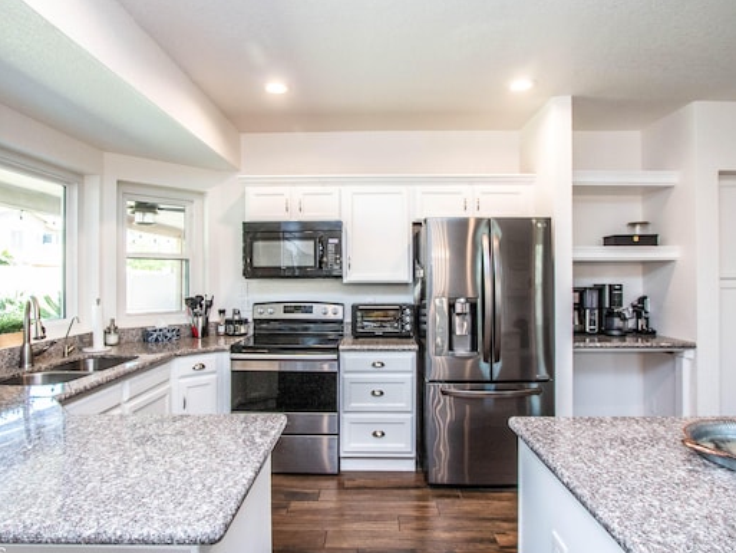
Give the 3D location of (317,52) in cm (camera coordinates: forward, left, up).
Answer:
(224, 27, 122)

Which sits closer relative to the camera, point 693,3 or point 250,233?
point 693,3

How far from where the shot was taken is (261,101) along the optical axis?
9.49 feet

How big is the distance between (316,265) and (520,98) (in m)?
1.86

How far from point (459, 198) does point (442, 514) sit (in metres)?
2.14

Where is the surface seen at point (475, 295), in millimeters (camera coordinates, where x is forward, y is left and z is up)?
(2702, -703, -122)

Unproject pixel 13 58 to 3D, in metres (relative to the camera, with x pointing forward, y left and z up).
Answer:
(1.62, 1.40, 0.86)

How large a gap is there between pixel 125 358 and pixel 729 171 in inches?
166

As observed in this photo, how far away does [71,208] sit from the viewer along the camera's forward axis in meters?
2.87

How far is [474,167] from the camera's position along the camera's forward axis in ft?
11.6

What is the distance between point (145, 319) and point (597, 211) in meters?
3.78

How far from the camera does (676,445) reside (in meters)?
1.17

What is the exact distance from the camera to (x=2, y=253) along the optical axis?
233 centimetres

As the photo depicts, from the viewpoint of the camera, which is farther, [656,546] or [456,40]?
[456,40]

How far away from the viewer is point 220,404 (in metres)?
2.88

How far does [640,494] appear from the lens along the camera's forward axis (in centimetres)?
91

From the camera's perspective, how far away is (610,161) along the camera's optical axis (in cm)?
348

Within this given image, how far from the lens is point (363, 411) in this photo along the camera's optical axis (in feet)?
9.41

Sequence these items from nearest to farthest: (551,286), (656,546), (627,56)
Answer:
1. (656,546)
2. (627,56)
3. (551,286)

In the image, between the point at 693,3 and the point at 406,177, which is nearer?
the point at 693,3

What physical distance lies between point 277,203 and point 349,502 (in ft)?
7.04

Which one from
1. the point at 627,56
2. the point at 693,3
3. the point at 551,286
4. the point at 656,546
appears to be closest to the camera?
the point at 656,546

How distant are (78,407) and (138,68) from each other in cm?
158
